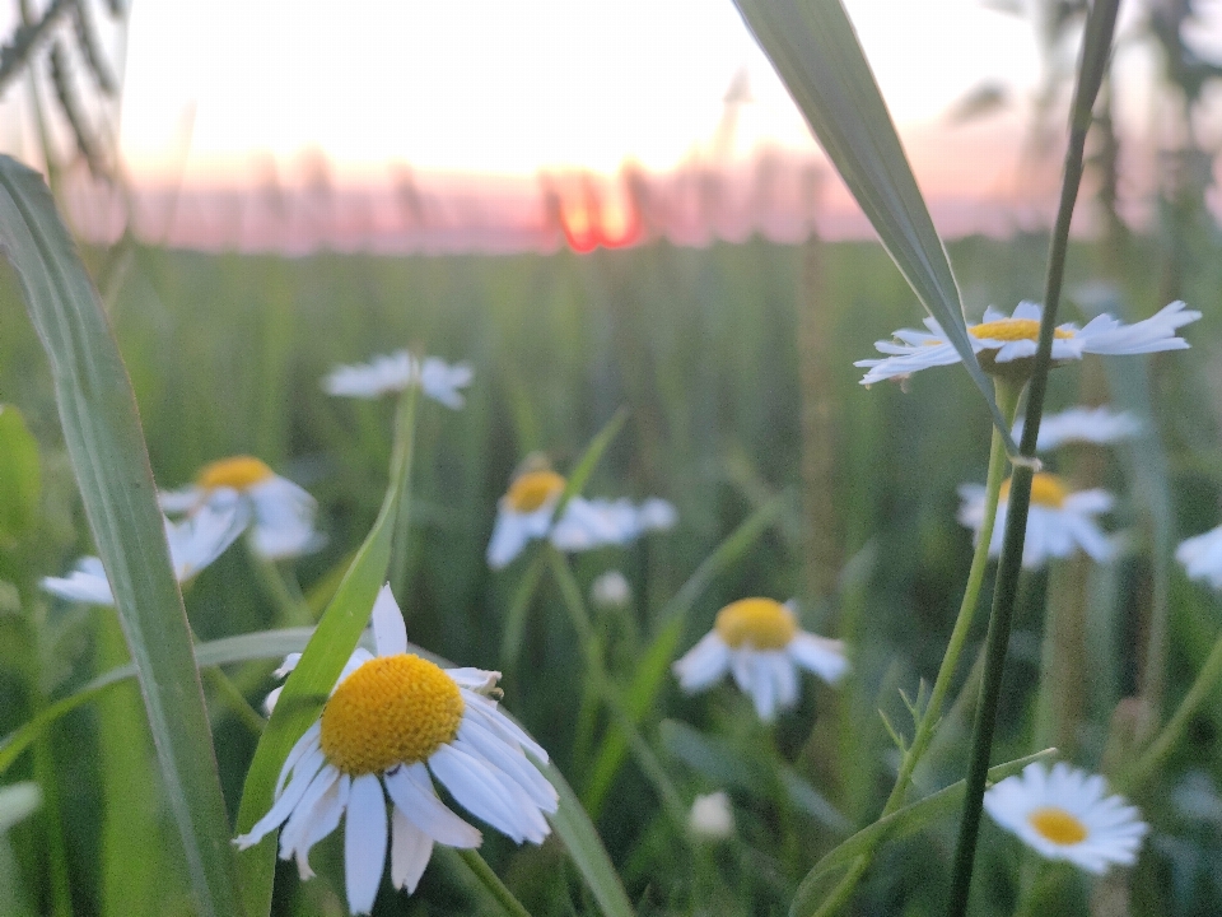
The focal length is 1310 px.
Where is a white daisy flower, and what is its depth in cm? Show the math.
Location: (1025, 339)
Edges: (854, 364), (1198, 316)
Span in pixels = √((1198 − 854)² + (364 − 316)²) = 347 px
Real span ≈ 3.6 cm
Distance from the camera = focal length × real span ÷ span in pixels = 1310 × 3.6 ÷ 347 = 13.6 cm
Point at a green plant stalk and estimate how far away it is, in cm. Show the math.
Location: (611, 688)
Edges: (545, 548), (677, 823)
Span in pixels = √((677 − 545)² + (823 − 548)²) = 305 px
Real span ≈ 4.8 cm
Distance from the camera = focal length × real span ÷ span in pixels = 1310 × 4.8 ÷ 305 = 20.6 cm
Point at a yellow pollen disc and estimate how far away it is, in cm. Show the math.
Location: (390, 715)
Edges: (322, 746), (456, 684)
Span in pixels = √((456 − 322)² + (746 − 684)²) = 148 px
Real span ≈ 1.4 cm
Distance from the camera = focal length × real span ÷ span in pixels = 1310 × 1.4 ÷ 148 = 12.4 cm
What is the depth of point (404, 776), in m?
0.126
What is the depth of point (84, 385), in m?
0.123
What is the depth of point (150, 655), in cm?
11.8
